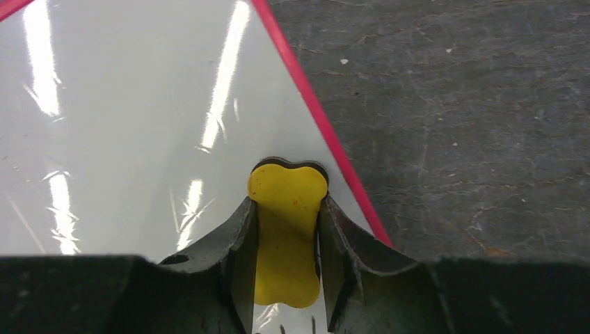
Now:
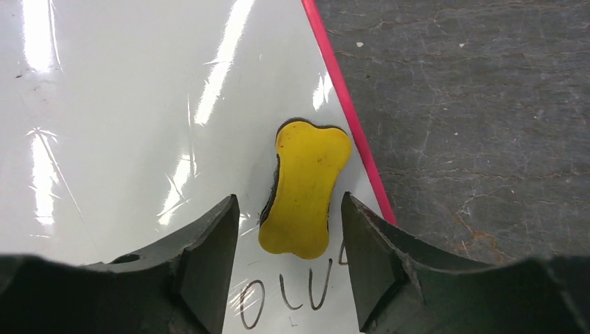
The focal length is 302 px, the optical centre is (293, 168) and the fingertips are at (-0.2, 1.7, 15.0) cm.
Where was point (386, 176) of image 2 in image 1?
[387, 197]
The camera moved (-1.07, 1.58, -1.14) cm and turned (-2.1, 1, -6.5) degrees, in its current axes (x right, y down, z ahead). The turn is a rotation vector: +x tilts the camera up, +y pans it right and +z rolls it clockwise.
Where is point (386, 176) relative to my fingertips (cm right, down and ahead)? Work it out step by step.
Same point in image 1: (387, 197)
Lens distortion: small
Without the rotation = (387, 197) rotated by (2.1, -1, 6.5) degrees = (378, 196)
Shift in y = 196 - 176 = 20 px
Pixels from centre = 196 - 168 = 28 px
Depth = (focal length × move down - pixels from centre × move ahead) / shift = (302 × 1.58 - 28 × (-1.14)) / 20 = (477.16 - (-31.92)) / 20 = 509.08 / 20 = 25.5 cm
Right of the camera = (x - centre x) × depth / focal length = (386 - 293) × 25.5 / 302 = 7.9 cm
Down from the camera = (y - centre y) × depth / focal length = (176 - 168) × 25.5 / 302 = 0.7 cm
Offset = (right, down, depth) - fingertips = (7.9, 0.7, 25.5) - (-0.2, 1.7, 15.0) = (8.1, -1.0, 10.5) cm
Would the fingertips close on that exact spot? no
